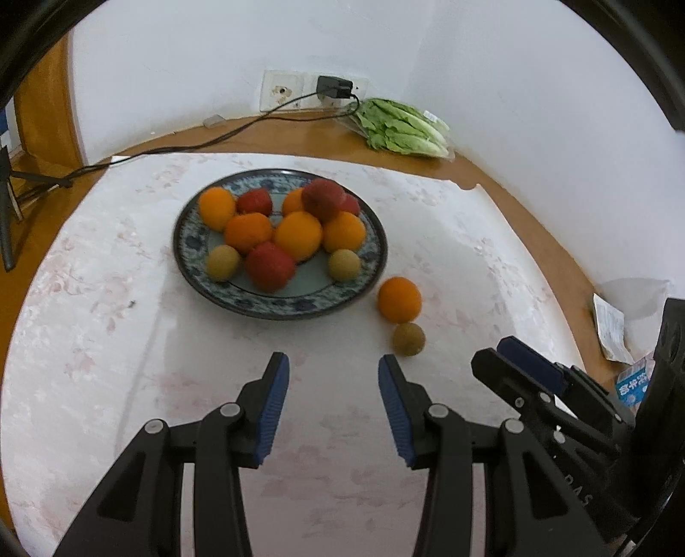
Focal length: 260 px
the point at (384, 258) camera distance	20.5 cm
real distance the point at (339, 206) to the point at (118, 362)	19.0 cm
the point at (355, 209) depth	21.6 cm
viewer distance to the point at (339, 206)	18.4 cm
